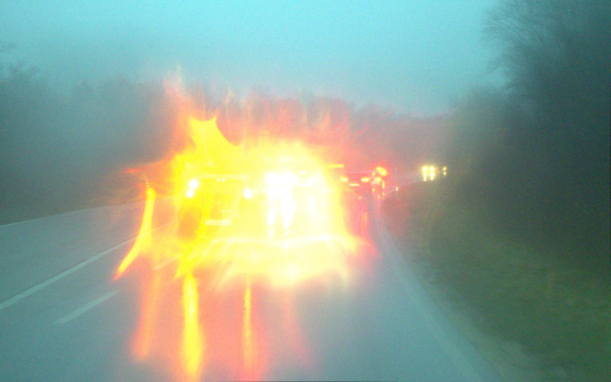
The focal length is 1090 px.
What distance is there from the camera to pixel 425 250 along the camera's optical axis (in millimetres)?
22612

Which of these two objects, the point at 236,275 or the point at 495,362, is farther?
the point at 236,275

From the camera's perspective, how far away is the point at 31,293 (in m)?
13.3

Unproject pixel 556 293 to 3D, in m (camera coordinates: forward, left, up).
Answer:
(13.48, -3.13, -1.30)

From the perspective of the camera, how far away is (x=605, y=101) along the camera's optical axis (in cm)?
2905

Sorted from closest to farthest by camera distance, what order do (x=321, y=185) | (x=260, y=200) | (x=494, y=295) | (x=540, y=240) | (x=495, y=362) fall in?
(x=495, y=362) → (x=494, y=295) → (x=260, y=200) → (x=540, y=240) → (x=321, y=185)

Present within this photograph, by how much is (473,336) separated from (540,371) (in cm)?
200

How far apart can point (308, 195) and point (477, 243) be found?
50227 millimetres

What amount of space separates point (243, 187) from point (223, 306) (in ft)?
7.55

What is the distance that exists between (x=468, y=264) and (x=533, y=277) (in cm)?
186

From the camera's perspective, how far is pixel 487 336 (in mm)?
10883

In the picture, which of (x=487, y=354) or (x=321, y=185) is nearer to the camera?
(x=487, y=354)

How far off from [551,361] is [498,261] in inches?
348

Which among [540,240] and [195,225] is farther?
[540,240]

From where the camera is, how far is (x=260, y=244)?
69.4 ft

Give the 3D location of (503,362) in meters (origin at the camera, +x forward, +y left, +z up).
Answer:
(9.47, -1.74, -1.51)

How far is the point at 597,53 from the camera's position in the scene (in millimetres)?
28948

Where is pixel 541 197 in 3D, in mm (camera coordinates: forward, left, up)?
(33868, -7391, -327)

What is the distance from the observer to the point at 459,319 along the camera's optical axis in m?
12.1

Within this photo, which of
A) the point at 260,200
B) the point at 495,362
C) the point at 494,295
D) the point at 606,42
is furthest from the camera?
the point at 606,42

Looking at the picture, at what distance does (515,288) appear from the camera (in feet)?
46.1

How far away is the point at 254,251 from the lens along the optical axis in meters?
21.1

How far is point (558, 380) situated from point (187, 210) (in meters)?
13.1
